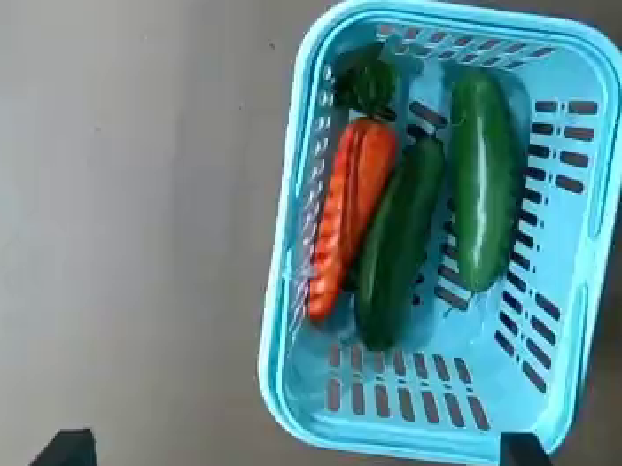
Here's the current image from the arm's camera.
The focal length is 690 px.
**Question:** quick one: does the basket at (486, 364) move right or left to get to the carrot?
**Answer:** left

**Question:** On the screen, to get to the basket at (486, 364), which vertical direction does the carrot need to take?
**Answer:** down

